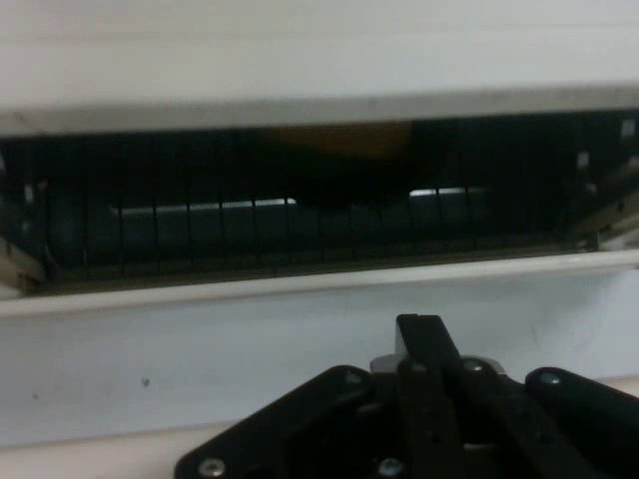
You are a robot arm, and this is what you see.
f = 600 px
Q: Compute the norm of the vector from pixel column 47, row 135 to pixel column 140, row 245.
Options: 1.654 m | 0.508 m | 0.281 m | 0.916 m
A: 0.281 m
Q: Please give distance of pixel column 550, row 336 from pixel column 512, row 339.
Options: 0.021 m | 0.047 m | 0.015 m | 0.032 m
A: 0.032 m
Q: distance camera pixel column 394, row 289
Options: 0.486 m | 1.122 m | 1.705 m | 0.738 m
A: 0.486 m
Q: In this image, which is closer: pixel column 17, row 186 or pixel column 454, row 259?
Options: pixel column 454, row 259 | pixel column 17, row 186
A: pixel column 17, row 186
Q: Checking: how far is pixel column 550, row 336 from my camera right now?
Options: 1.745 m | 0.925 m | 0.490 m
A: 0.490 m
Q: If I drew a straight line from pixel column 454, row 259 to pixel column 394, row 289, how long would it be?
Options: 0.131 m | 0.055 m | 0.085 m
A: 0.055 m
Q: Distance from camera to pixel column 140, row 245: does it exceed 0.2 m?
Options: Yes | No
A: Yes
